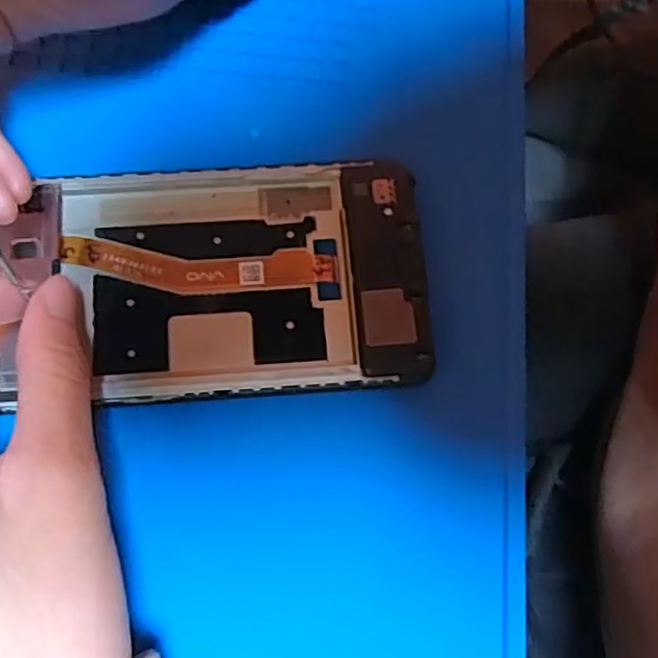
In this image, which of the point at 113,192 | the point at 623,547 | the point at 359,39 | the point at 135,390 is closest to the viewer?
the point at 135,390

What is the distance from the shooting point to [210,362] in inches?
7.64

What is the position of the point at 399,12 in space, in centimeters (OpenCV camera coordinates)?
(2.4, -10.8, 23.8)

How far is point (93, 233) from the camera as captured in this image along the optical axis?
0.205 metres

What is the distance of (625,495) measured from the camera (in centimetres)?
35.4

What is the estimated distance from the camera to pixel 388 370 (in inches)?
7.63

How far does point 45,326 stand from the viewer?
171 millimetres

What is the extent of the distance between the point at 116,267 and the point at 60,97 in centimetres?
6.3

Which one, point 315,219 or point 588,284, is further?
point 588,284

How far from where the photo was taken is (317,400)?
19.6 cm

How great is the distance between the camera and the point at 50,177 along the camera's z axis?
207 millimetres

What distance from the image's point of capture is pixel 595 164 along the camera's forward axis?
0.577 metres

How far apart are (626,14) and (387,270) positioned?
45.1cm

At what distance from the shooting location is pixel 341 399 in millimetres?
196

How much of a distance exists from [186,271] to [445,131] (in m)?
0.093

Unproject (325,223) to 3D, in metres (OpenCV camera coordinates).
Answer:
(-0.001, -0.032, 0.210)

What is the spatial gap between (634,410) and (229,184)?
27.8 cm

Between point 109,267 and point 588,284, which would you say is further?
point 588,284

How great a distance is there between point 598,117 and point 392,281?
17.08 inches

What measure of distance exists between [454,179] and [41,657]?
0.554 feet

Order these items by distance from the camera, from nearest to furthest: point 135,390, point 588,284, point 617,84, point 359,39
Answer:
point 135,390, point 359,39, point 588,284, point 617,84

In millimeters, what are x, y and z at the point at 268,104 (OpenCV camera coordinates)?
(-20, -72, 222)

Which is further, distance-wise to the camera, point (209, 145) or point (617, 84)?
point (617, 84)
